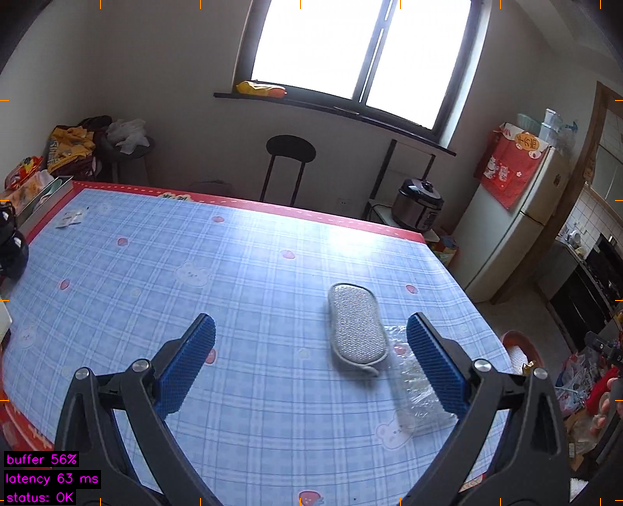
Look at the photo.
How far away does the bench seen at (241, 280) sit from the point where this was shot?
393mm.

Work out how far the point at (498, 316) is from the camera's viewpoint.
1578mm.

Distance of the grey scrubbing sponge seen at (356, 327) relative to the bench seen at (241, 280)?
203mm.

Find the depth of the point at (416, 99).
1278mm.

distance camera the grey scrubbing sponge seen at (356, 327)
352mm.

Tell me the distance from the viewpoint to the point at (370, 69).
1089mm.

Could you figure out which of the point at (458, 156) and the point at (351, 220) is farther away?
The point at (458, 156).

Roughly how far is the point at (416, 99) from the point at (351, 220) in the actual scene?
1281mm.

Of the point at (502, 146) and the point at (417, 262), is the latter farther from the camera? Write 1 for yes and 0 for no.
0

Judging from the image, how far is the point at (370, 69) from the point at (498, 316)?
2146mm.

